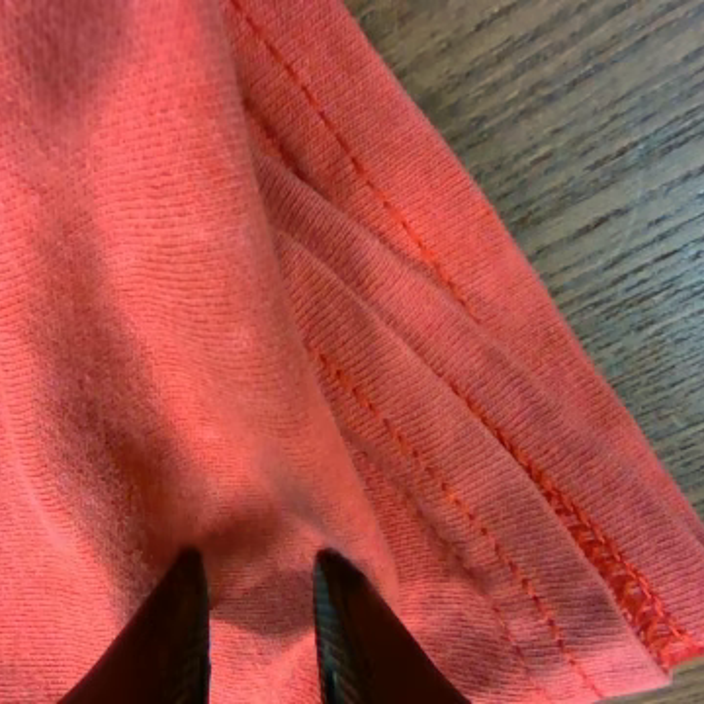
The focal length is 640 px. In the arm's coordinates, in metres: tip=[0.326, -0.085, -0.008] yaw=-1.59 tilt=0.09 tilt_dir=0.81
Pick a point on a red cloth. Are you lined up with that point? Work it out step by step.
Red cloth: pixel (106, 309)
Going straight down, the gripper lands at: (274, 582)
Offset right in the picture: about -0.022 m
Offset up in the picture: about 0.043 m
Picture right, in the arm's axes = (cos(yaw), sin(yaw)) = (cos(-1.59), sin(-1.59)) = (-0.019, -1.000)
Picture up, in the arm's axes = (-sin(yaw), cos(yaw)) = (1.000, -0.019)
Move = offset right * picture right + offset up * picture up = -0.022 * (-0.019, -1.000) + 0.043 * (1.000, -0.019) = (0.043, 0.021) m
Target = tip + move = (0.326, -0.085) + (0.043, 0.021) = (0.369, -0.064) m
Distance to move = sqrt(0.043^2 + 0.021^2) = 0.048 m
Lined up (within 0.02 m)? 0.048 >= 0.02, so no
